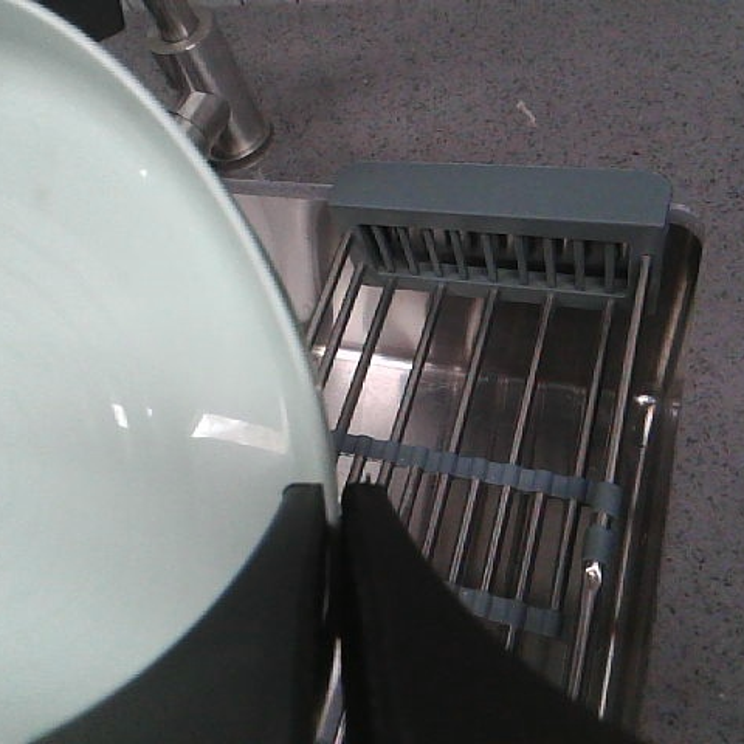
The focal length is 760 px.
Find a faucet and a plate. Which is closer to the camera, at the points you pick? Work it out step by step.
Faucet: pixel (219, 117), depth ≈ 47.8 cm
Plate: pixel (81, 406), depth ≈ 16.1 cm
Compare the depths: 16.1 < 47.8
Closer to the camera: plate
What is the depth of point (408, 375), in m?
0.462
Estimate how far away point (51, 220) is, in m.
0.159
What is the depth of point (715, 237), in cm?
38.6
